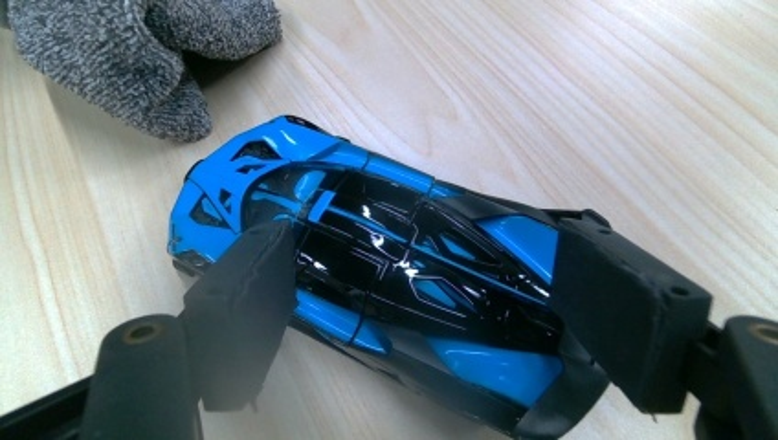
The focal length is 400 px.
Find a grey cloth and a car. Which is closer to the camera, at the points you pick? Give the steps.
Grey cloth: at (103, 44), depth ≈ 14.4 cm
Car: at (424, 253), depth ≈ 11.5 cm
Comparison: 11.5 < 14.4
Answer: car
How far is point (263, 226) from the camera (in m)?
0.090
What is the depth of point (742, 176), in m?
0.162
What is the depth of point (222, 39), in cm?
17.4
